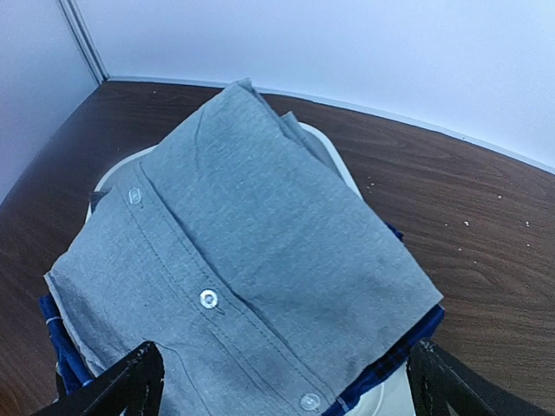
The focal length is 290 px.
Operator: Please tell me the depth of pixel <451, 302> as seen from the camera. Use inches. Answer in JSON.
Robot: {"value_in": 10.9}
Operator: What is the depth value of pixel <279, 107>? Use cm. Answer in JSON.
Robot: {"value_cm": 46.3}
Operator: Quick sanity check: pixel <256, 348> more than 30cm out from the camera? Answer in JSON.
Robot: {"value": false}
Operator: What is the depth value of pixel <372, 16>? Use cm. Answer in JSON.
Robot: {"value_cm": 34.2}
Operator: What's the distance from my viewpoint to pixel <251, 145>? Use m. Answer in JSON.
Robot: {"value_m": 0.197}
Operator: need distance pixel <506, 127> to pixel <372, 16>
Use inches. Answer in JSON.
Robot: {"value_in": 11.2}
